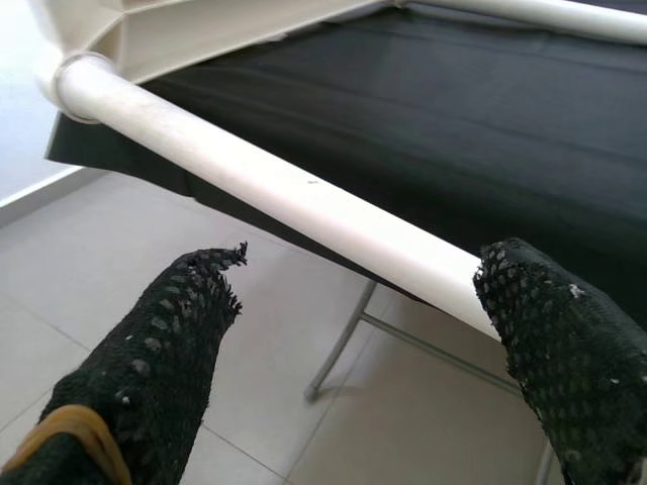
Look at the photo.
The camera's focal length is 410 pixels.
> So how far away from us is the surface at x=357, y=386 in this picture? (Unit: millimeters)
~854 millimetres
> Of the surface at x=190, y=398 and the surface at x=378, y=106, which lies nearer to the camera?
the surface at x=190, y=398
> From this vantage point, how far off is the surface at x=574, y=303? (Unit: millimeters)
~69 millimetres
> Distance, the surface at x=504, y=308 to the surface at x=574, y=303? (Unit: millimeters)
~18 millimetres
